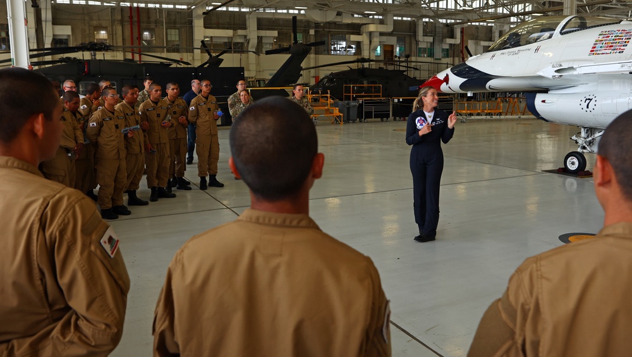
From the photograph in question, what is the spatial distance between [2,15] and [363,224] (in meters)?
23.9

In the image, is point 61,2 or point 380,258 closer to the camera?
point 380,258

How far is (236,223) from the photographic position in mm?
1266

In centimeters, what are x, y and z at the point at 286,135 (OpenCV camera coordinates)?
(-7, -11, 128)

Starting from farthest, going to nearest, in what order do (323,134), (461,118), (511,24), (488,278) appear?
(511,24) → (461,118) → (323,134) → (488,278)

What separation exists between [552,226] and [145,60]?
23.3 meters

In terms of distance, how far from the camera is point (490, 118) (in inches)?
914

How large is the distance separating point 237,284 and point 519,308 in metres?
0.70

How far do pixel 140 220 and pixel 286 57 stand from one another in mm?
23750

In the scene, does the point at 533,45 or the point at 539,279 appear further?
the point at 533,45

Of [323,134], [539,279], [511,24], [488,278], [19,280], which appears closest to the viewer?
[539,279]

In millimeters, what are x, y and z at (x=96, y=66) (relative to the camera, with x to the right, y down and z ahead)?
(-6917, -3523, 16016)

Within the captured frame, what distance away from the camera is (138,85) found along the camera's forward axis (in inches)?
667

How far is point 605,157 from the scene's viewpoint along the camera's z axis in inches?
53.4

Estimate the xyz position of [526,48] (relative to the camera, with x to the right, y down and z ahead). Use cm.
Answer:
(381, -234, 919)

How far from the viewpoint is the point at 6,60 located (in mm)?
12211

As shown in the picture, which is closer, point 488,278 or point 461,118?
point 488,278

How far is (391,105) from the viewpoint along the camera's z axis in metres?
23.7

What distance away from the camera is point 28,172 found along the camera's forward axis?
5.16 ft

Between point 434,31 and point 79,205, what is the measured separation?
34250mm

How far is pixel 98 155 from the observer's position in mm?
6152

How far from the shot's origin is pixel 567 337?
48.0 inches

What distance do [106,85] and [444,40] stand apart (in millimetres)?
27986
